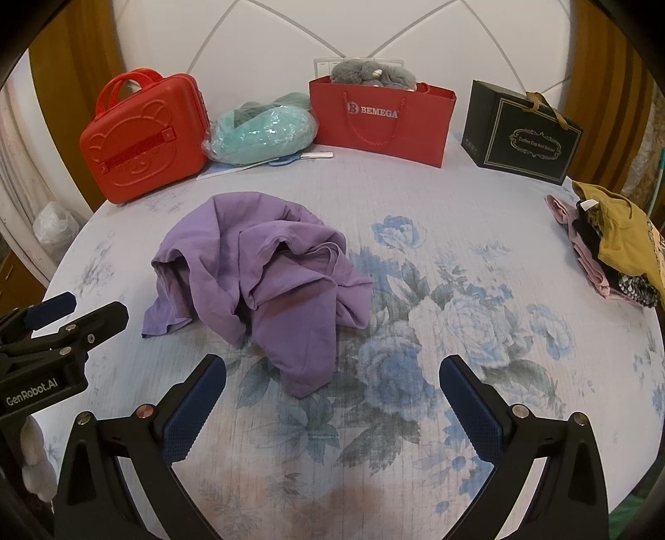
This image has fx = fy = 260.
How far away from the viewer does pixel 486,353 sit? ~22.8 cm.
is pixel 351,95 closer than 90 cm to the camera Yes.
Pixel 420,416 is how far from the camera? ~20.2 cm.
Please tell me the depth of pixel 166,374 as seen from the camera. ~23.3 cm.
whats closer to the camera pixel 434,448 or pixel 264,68 Pixel 434,448.
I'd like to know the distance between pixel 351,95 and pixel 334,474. ~54.7 cm.
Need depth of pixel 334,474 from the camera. ~17.6 cm.
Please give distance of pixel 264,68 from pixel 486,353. ~83.9 cm.
